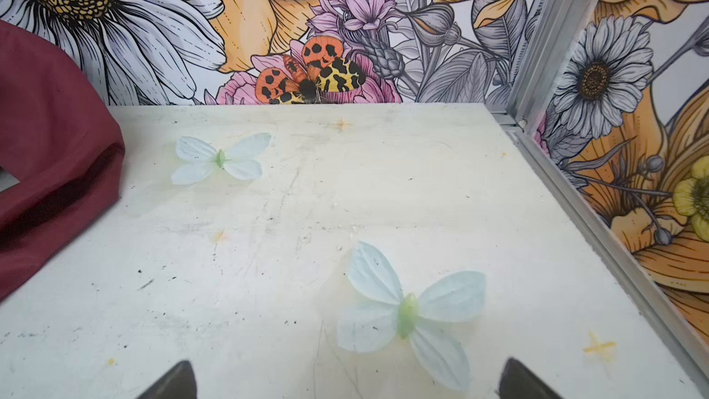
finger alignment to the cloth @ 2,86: left: 31.0 cm, up: 5.1 cm
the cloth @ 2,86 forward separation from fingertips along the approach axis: 23.5 cm
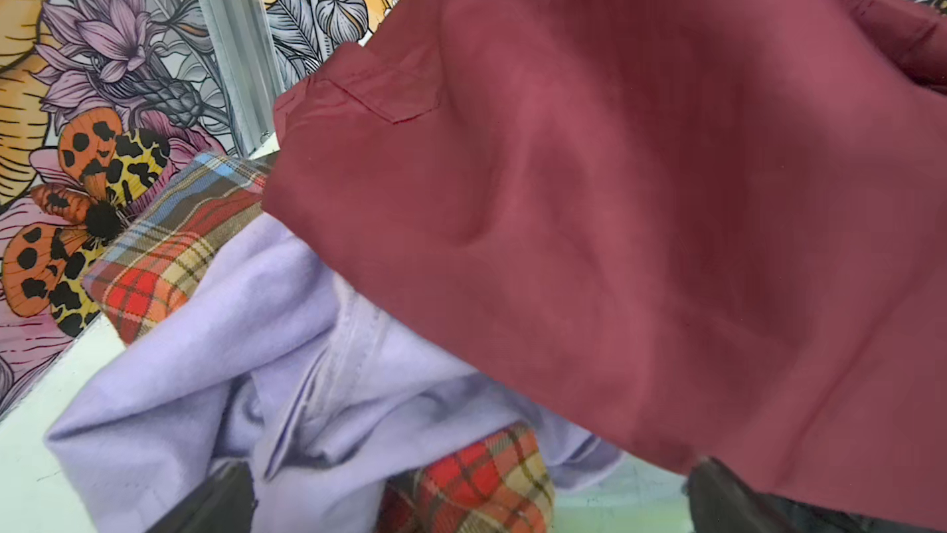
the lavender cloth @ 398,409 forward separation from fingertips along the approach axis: 2.7 cm
